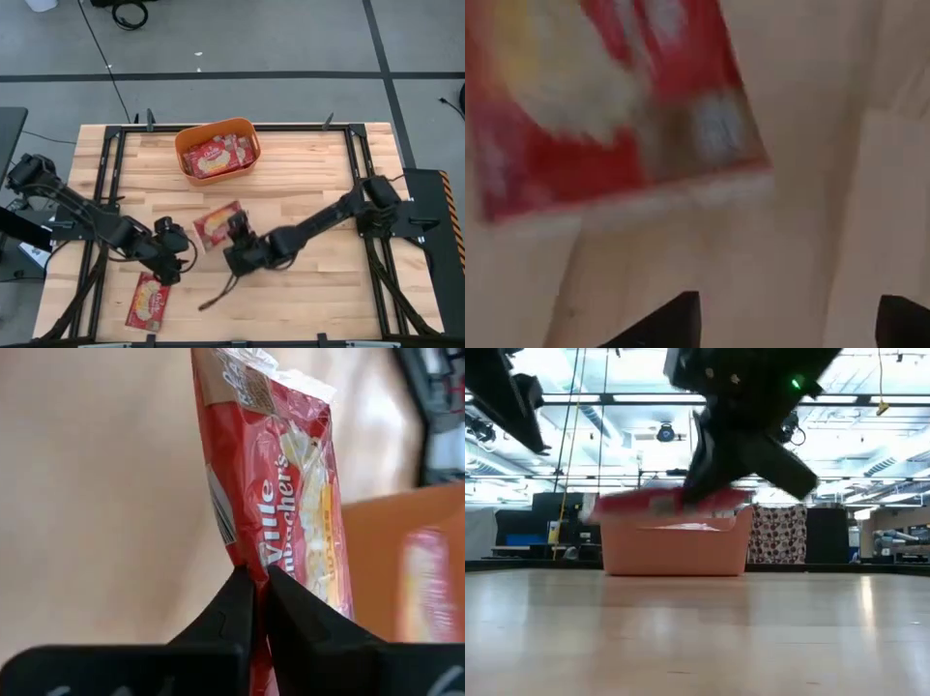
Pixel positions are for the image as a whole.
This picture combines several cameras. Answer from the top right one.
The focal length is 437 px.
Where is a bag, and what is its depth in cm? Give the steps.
Position in the image: (607, 94)
Edges: (467, 108), (735, 61)
Apparent span = √((735 - 467)² + (108 - 61)²) = 272 px
True span ≈ 14.6 cm
Depth = focal length · true span / apparent span = 437 · 14.6 / 272 = 23.5 cm
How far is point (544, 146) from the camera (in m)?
0.223
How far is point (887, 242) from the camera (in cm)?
24.3
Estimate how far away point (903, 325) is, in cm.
9.1
